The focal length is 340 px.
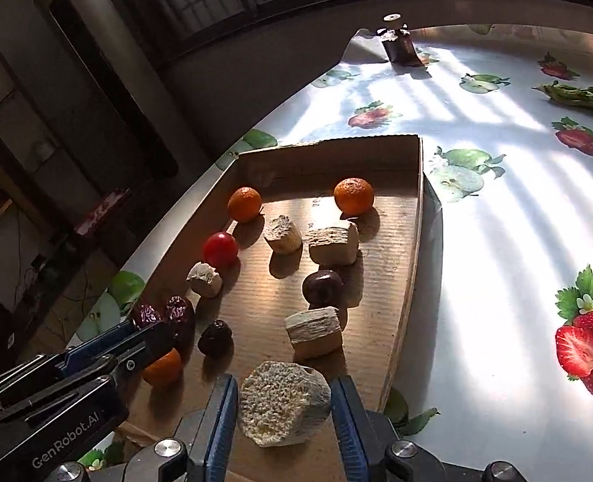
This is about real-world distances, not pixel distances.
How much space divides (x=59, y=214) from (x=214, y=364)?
189.7cm

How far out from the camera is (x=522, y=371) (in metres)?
0.149

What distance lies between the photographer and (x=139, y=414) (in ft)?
0.700

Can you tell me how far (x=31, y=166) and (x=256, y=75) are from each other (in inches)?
51.44

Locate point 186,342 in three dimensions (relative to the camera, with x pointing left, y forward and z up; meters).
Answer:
(0.086, 0.245, -0.078)

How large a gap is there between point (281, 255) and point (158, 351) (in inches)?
5.43

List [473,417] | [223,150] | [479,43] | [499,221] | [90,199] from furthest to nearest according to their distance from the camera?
[223,150]
[90,199]
[479,43]
[499,221]
[473,417]

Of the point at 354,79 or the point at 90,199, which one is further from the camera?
the point at 90,199

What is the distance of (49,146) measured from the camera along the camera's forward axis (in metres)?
1.459

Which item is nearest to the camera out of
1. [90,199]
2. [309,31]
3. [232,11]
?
[309,31]

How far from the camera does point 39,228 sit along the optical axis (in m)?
1.542

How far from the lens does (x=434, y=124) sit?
1.179 ft

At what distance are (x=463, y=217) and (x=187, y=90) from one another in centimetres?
197.8

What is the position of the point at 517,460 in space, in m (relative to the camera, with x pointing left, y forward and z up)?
(-0.115, 0.116, -0.104)

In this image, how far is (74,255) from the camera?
1470 millimetres

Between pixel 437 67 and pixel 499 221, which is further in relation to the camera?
pixel 437 67

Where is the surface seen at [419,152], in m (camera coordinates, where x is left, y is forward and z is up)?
(-0.109, 0.281, 0.082)

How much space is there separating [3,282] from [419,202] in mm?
2118

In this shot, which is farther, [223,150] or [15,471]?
[223,150]

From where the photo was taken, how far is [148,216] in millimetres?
1745

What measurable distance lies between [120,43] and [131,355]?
6.368 feet

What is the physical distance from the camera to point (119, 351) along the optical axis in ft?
0.480

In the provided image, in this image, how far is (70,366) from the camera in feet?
0.491
